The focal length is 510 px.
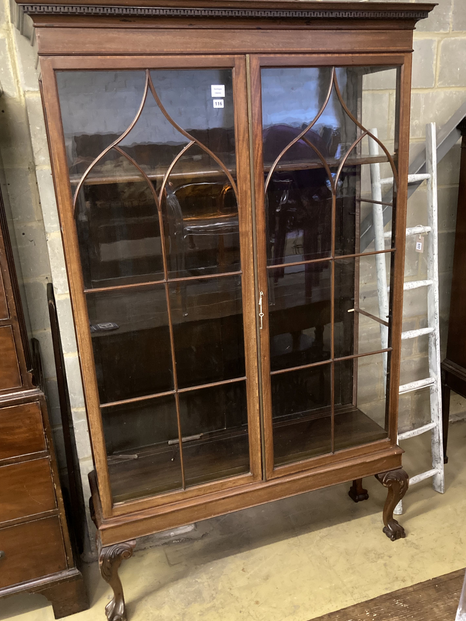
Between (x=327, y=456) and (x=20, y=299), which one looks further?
(x=327, y=456)

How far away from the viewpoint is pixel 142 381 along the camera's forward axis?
1.68 metres

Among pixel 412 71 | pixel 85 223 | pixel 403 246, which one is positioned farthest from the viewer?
pixel 412 71

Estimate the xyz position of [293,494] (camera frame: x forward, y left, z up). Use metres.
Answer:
(1.83, -0.22, -0.67)

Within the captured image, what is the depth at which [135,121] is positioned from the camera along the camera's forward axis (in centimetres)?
144

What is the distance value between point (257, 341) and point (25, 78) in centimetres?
117

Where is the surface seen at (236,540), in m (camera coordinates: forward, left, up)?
(2.09, -0.02, -0.95)

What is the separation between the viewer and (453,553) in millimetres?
1944

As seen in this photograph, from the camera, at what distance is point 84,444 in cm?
205

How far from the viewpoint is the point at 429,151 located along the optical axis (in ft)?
6.85

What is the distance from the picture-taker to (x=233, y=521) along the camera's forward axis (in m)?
2.20

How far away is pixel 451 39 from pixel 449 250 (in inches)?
37.6

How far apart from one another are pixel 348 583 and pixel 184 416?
863mm

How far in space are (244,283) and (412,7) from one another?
96cm

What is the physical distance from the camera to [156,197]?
1.52 meters

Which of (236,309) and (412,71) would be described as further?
(412,71)

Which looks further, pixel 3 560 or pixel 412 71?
pixel 412 71

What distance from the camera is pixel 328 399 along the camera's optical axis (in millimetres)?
1897

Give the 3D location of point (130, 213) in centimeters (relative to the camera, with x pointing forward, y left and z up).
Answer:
(153, 31, 29)

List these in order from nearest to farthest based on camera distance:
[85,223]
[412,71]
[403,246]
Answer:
[85,223] < [403,246] < [412,71]

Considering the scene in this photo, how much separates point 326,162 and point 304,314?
516mm

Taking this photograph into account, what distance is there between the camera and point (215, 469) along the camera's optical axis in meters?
1.77

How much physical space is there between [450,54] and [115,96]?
5.32 feet
